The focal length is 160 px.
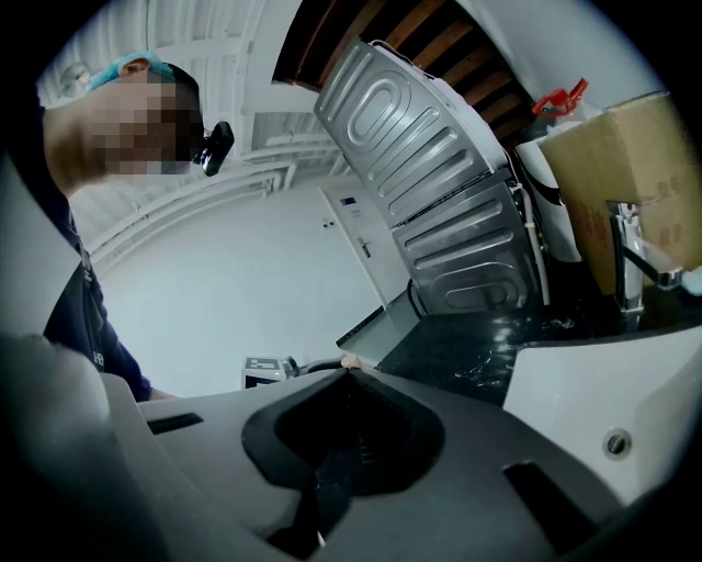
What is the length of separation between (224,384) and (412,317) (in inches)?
89.07

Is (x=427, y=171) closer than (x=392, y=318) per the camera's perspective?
Yes

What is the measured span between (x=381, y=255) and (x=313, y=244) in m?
1.13

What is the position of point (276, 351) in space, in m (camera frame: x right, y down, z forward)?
(-0.838, 0.774, 1.719)

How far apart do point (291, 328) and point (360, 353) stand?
84.3cm

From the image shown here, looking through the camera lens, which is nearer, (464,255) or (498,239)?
(498,239)

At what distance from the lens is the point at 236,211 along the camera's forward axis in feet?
5.55

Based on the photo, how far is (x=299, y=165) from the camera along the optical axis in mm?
2142

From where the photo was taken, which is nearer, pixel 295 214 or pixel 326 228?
pixel 295 214

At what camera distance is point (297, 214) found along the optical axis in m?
2.08

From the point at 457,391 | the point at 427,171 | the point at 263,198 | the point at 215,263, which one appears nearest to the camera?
the point at 457,391

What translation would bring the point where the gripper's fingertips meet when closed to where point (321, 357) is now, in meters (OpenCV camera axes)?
(-0.352, 0.867, 1.852)

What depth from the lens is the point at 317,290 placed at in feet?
6.78

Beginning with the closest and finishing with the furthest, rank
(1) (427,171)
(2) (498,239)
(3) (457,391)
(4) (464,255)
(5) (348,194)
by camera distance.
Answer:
(3) (457,391)
(2) (498,239)
(1) (427,171)
(4) (464,255)
(5) (348,194)

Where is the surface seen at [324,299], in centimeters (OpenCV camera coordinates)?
(-33.8, 19.5, 208.9)

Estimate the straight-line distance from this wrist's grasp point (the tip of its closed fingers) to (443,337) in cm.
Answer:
33.8

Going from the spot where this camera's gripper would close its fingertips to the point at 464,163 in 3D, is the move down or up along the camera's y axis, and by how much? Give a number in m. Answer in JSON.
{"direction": "up", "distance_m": 0.432}

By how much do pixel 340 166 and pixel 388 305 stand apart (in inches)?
94.69

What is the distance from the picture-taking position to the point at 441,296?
698 millimetres

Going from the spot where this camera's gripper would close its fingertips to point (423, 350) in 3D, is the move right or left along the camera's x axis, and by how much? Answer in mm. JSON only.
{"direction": "right", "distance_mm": 174}

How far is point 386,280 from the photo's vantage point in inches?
103.42

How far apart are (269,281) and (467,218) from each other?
6.207 ft

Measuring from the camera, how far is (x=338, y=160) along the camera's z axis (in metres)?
2.21

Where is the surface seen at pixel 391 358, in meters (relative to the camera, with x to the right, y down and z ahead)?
(0.100, 0.185, 0.385)

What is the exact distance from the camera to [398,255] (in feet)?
9.36

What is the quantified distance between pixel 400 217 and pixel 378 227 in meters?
2.19

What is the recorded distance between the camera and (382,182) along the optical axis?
2.118 feet
